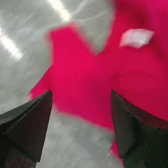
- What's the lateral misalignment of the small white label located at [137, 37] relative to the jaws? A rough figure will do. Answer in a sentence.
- The left/right gap between the gripper fingers and the small white label located at [137, 37] measures 9 cm right.
